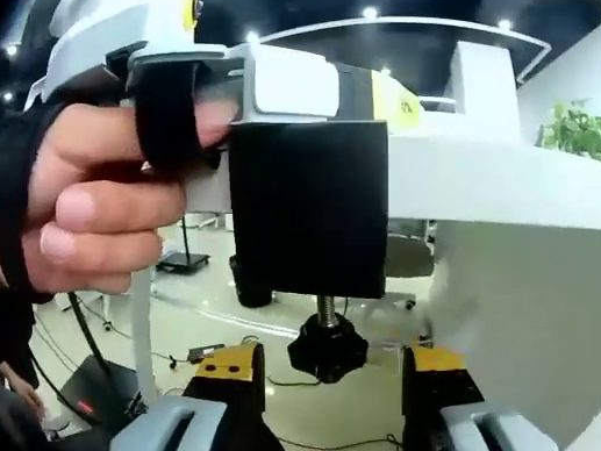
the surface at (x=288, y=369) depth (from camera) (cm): 87.8
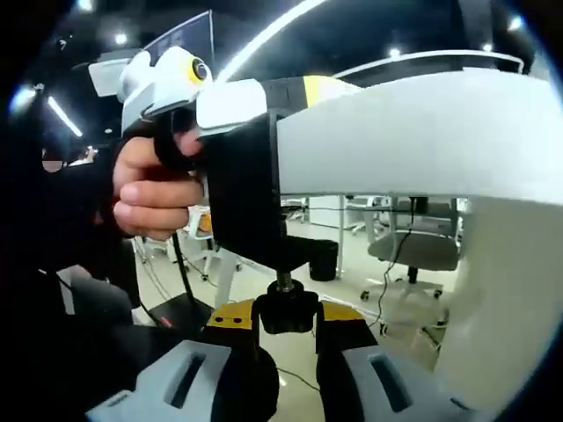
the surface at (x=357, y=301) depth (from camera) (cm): 103.6
